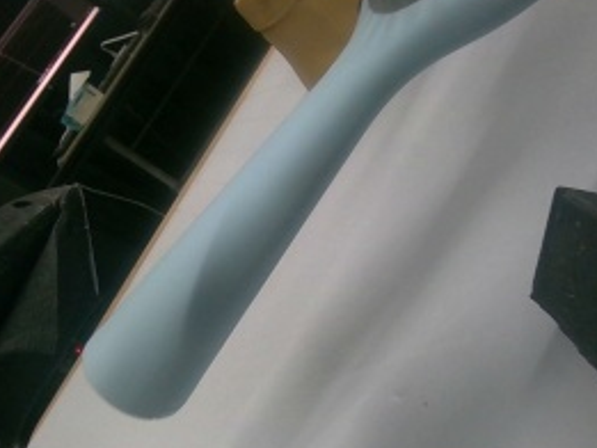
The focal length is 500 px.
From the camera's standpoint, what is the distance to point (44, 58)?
1464mm

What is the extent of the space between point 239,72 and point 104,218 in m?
0.69

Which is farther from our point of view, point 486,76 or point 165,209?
point 165,209

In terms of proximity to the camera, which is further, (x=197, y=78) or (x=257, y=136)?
(x=197, y=78)

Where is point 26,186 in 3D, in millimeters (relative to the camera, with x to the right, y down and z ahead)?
(-817, -113, 1476)

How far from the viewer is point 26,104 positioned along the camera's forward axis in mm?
1442

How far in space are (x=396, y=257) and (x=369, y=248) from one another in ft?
0.06

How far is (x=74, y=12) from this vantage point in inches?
58.89

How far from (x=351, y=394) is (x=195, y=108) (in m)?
1.67

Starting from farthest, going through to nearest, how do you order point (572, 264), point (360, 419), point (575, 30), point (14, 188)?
point (14, 188), point (575, 30), point (360, 419), point (572, 264)

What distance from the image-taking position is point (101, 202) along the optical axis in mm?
1601

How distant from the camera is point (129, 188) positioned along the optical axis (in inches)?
64.86

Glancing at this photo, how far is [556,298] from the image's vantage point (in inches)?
2.93

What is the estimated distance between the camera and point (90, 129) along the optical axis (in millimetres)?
1071

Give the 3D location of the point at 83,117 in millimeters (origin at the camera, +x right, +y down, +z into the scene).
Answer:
(-529, -261, 1218)

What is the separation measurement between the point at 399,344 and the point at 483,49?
131mm

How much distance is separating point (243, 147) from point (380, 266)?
0.742 feet

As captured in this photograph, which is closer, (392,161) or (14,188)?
(392,161)

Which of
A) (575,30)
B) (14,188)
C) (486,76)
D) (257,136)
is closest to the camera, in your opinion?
(575,30)

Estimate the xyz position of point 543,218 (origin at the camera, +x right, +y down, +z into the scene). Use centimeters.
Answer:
(6.9, -0.2, 14.1)

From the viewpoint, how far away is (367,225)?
0.672ft

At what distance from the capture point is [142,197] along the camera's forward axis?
1669 mm

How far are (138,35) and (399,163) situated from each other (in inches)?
52.60
